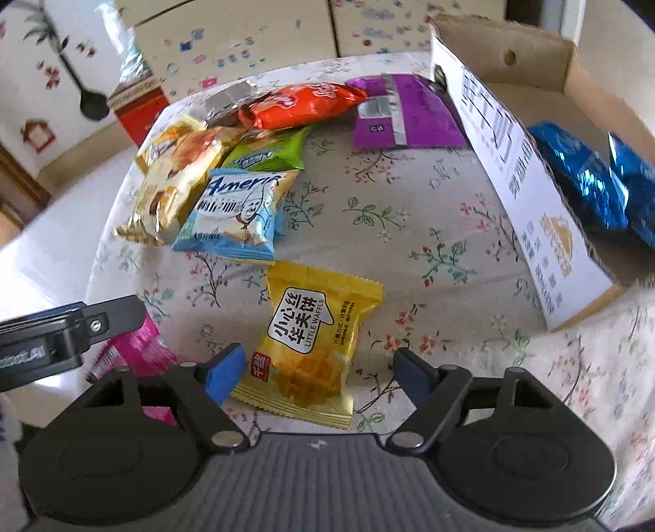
Prompt: I'm wondering how far the spot at pixel (142, 136) is from the spot at pixel (419, 64). Answer in m.
Response: Approx. 0.62 m

Prompt: whats closer to the camera the spot at pixel (267, 234) or the spot at pixel (181, 408)
Response: The spot at pixel (181, 408)

Prompt: Let me know the depth of the spot at pixel (419, 64). Answer in m.
Response: Approx. 0.31 m

Prompt: What is the range offset of the spot at pixel (142, 136) behind the spot at pixel (181, 373)? Answer in m.
Response: Approx. 0.49 m

Prompt: please estimate depth for the spot at pixel (327, 52)
Answer in m.
Response: Approx. 0.34 m

Prompt: Tell me if the spot at pixel (321, 21) is beyond 0.2 m from the camera.
Response: Yes

